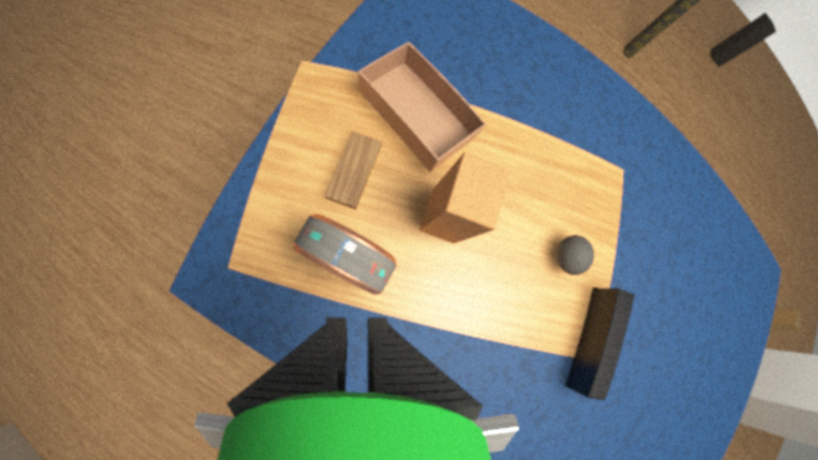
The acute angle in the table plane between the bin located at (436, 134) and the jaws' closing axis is 51 deg.
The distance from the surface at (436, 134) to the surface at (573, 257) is 19 cm.
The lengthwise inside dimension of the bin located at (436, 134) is 12 cm.
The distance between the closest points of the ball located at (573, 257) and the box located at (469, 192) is 11 cm.
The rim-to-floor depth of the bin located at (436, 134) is 4 cm.
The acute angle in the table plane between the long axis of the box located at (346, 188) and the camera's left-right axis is 70 deg.
